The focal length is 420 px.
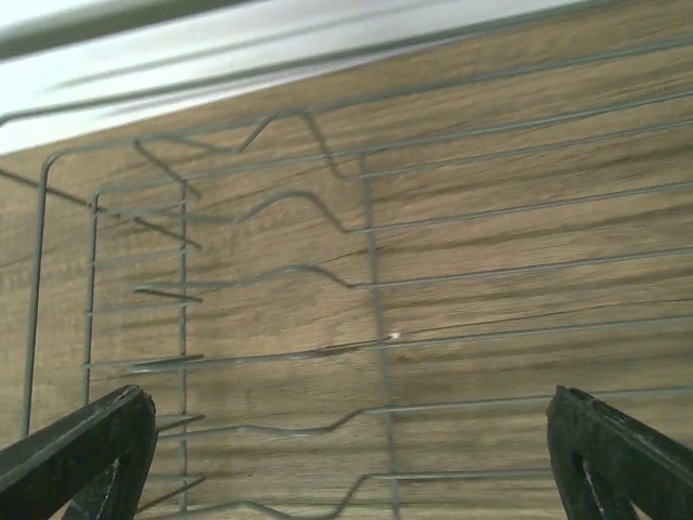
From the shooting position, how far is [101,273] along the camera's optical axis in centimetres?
27.4

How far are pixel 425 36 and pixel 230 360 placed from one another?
0.725ft

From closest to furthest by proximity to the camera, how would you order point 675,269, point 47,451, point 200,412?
1. point 47,451
2. point 675,269
3. point 200,412

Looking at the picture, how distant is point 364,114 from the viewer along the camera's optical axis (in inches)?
10.07

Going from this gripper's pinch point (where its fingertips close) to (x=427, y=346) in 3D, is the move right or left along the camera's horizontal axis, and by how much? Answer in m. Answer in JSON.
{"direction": "right", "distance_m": 0.043}

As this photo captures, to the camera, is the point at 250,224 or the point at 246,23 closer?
the point at 246,23

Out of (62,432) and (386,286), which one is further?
(386,286)

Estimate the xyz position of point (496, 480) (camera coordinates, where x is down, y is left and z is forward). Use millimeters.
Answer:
(109, -75, 207)

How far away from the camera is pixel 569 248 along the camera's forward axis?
0.718 feet

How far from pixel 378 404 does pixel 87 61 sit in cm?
24.7

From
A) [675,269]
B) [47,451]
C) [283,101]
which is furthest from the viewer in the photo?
[283,101]

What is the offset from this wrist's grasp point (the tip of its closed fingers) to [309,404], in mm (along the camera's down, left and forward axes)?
(45, 21, 137)

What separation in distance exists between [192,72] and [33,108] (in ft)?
0.36

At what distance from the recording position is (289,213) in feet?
0.83

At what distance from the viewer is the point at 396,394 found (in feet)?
0.74

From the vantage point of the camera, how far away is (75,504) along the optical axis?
7.8 centimetres

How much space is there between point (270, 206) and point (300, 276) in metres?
0.05

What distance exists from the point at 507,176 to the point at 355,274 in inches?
3.93

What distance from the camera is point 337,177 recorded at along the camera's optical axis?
25.2 cm

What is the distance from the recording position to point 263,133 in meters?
0.27

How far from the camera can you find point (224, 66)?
250 mm

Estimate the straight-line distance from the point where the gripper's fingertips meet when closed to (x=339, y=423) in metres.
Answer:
0.14

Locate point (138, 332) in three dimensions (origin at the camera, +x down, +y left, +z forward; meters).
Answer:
(0.045, 0.128, 0.261)

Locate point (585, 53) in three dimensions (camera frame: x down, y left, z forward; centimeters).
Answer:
(-11.6, -13.5, 23.5)

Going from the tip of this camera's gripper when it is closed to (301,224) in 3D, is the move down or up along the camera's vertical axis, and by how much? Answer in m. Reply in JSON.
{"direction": "up", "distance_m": 0.055}

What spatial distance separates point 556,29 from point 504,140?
0.239 ft

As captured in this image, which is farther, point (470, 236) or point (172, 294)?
point (172, 294)
